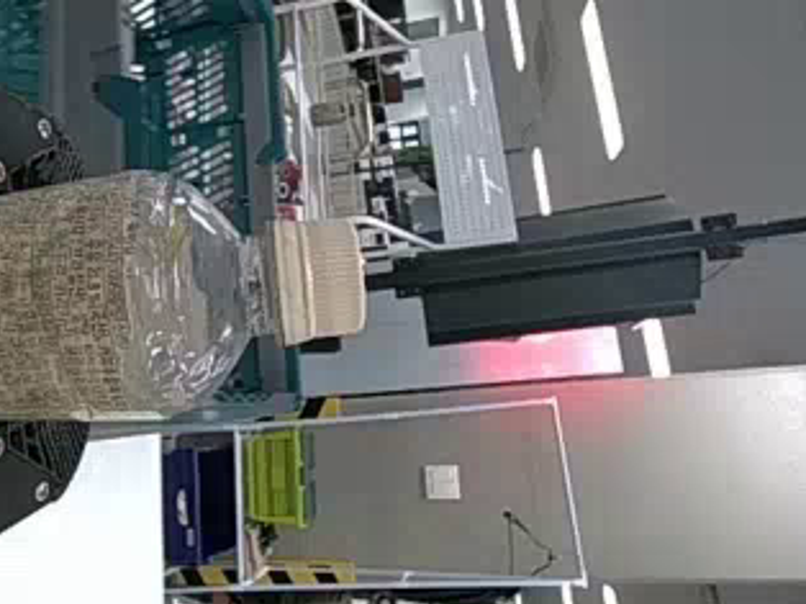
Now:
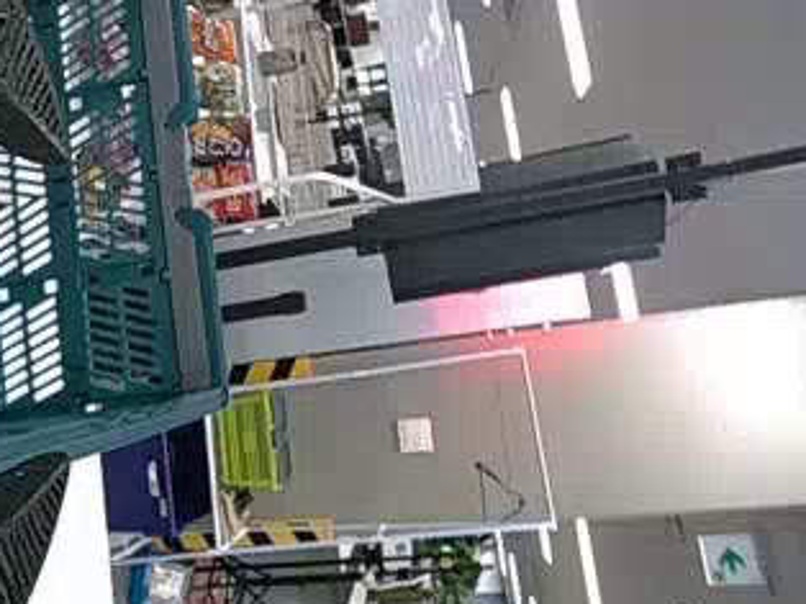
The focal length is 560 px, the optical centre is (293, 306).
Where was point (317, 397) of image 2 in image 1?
[346, 436]
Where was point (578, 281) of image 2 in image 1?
[610, 335]
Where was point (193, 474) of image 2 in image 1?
[221, 506]
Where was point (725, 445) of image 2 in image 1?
[765, 511]
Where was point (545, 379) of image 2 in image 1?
[576, 431]
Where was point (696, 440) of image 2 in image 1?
[734, 504]
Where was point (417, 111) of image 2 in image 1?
[457, 165]
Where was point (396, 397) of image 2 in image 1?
[426, 441]
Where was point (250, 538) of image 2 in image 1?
[270, 577]
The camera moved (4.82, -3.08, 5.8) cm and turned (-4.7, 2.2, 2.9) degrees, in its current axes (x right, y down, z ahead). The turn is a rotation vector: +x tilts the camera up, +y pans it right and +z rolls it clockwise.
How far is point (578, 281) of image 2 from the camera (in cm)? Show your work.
Match in image 1: (610, 335)
Lens distortion: small
Without the rotation = (610, 335) rotated by (4.7, -2.2, -2.9) degrees = (582, 274)
Disparity in y = 274 - 281 = -7 px, too small to triangulate
Estimated depth ≈ 206.1 cm
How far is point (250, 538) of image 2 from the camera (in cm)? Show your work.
Match in image 1: (270, 577)
Lens distortion: small
Without the rotation = (270, 577) rotated by (4.7, -2.2, -2.9) degrees = (262, 524)
Disparity in y = 524 - 538 = -14 px
Pixels from centre = 524 - 306 = 218 px
Depth = (focal length * move down - pixels from centre * move ahead) / disparity = (560 * (-3.08) - 218 * 5.8) / (-14) = (-1724.8 - 1264.4) / (-14) = -2989.2 / (-14) = 213.5 cm
